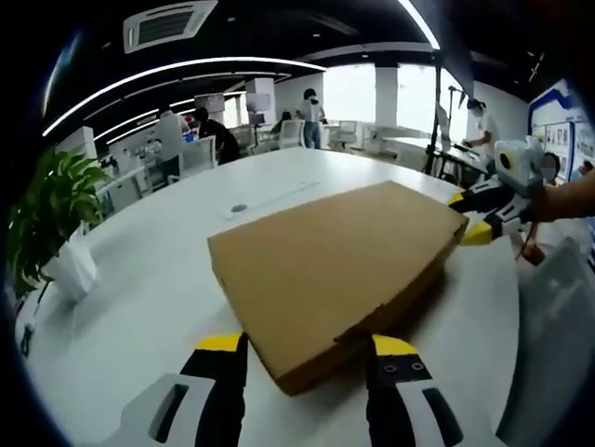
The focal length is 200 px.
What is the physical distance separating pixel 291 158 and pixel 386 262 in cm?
83.0

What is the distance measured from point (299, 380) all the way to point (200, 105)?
3.326 m

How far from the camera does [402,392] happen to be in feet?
0.167

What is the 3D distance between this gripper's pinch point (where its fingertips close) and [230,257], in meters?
0.078

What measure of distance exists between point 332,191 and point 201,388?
50.9 centimetres

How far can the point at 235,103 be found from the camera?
4861 mm

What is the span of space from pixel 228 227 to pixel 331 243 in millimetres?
289

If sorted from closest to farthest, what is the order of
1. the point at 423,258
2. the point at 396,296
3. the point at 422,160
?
the point at 396,296
the point at 423,258
the point at 422,160

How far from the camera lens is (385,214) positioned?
0.688 feet

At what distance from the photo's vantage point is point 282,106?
506.3cm

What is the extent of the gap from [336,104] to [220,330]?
5.517 meters

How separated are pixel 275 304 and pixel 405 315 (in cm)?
17.2

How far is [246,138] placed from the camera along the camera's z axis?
238.3 centimetres

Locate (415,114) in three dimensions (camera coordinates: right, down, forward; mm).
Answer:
(2350, -2855, 3122)

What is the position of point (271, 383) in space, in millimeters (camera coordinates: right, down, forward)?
(-35, 133, 153)

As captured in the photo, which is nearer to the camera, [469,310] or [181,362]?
[181,362]

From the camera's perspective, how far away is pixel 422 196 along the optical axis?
256 mm

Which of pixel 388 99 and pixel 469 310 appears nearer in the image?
pixel 469 310

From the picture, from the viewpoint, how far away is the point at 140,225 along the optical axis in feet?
1.405

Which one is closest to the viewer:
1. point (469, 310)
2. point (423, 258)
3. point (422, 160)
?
point (423, 258)

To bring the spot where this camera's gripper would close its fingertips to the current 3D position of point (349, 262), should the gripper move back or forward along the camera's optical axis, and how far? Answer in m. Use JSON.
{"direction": "forward", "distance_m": 0.021}

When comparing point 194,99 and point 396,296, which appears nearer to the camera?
point 396,296

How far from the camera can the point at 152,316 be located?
0.204 meters

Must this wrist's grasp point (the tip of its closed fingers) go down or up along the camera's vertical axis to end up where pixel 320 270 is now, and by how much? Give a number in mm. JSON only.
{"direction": "up", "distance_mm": 32}

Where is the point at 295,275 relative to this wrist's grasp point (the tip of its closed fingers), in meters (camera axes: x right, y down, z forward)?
(-0.006, -0.029, 0.010)

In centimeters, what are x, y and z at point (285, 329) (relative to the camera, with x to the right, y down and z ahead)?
(-1.2, 4.7, 10.2)

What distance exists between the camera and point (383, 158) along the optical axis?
12.247 ft
